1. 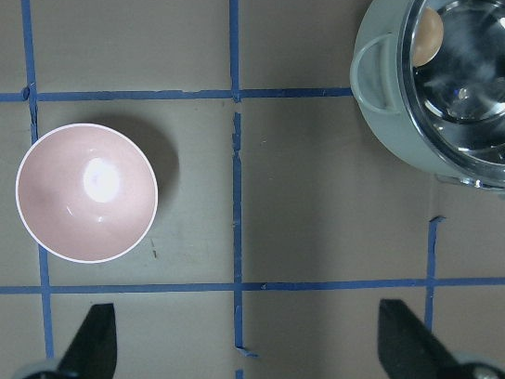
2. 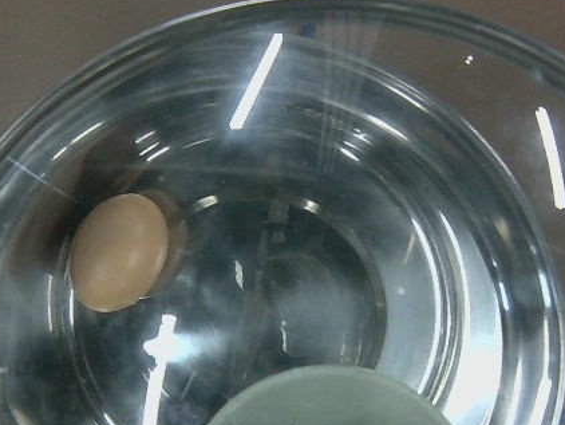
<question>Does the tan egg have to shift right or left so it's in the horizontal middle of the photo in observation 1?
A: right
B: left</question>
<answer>B</answer>
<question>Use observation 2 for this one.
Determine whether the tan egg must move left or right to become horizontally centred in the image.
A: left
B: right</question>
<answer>B</answer>
